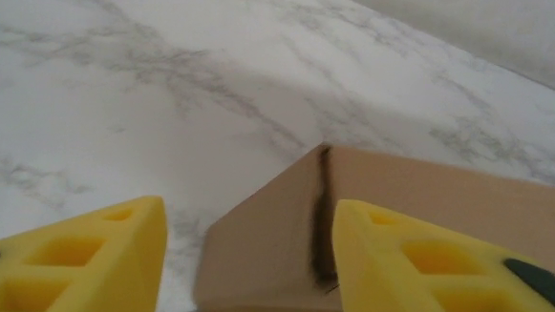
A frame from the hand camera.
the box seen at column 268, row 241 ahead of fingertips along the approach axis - 0.045 meters
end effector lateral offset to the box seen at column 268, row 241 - right by 0.007 meters
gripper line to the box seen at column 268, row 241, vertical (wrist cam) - down by 0.063 meters
